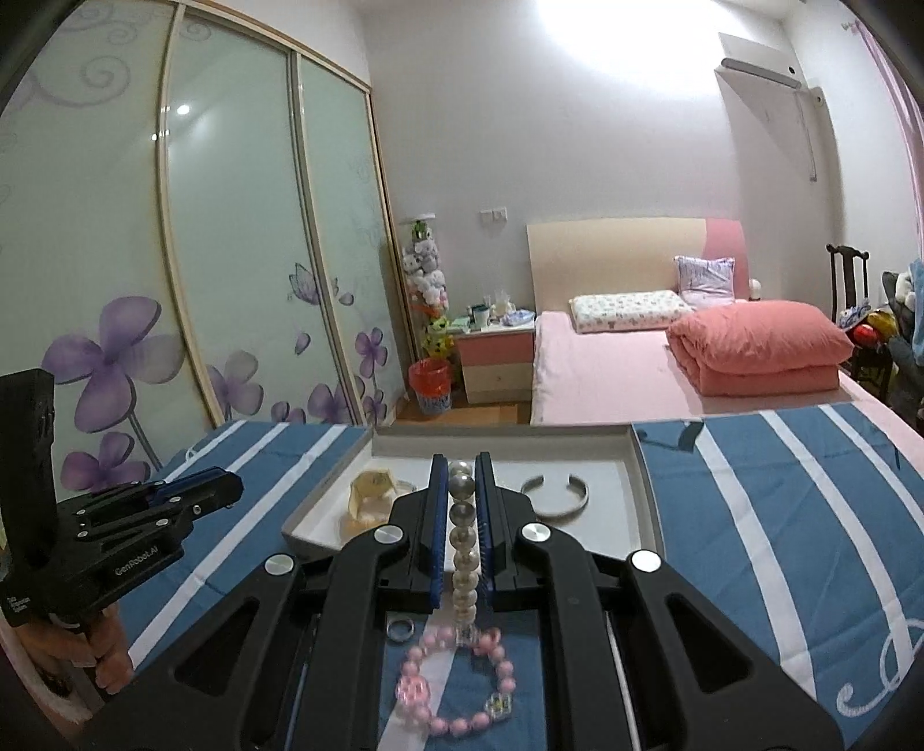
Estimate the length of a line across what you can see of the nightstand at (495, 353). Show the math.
Actual size ≈ 46.9 cm
Endpoints: (494, 324), (498, 401)
Size in the image = √((498 − 494)² + (401 − 324)²) = 77 px
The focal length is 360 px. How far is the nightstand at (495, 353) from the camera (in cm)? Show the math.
Distance from the camera = focal length × actual size ÷ size in the image = 360 × 46.9 ÷ 77 = 219.3 cm
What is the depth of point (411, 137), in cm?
197.7
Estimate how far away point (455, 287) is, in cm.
229.9
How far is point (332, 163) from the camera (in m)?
1.57
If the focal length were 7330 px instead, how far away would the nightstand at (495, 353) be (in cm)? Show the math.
Distance from the camera = focal length × actual size ÷ size in the image = 7330 × 46.9 ÷ 77 = 4464.6 cm
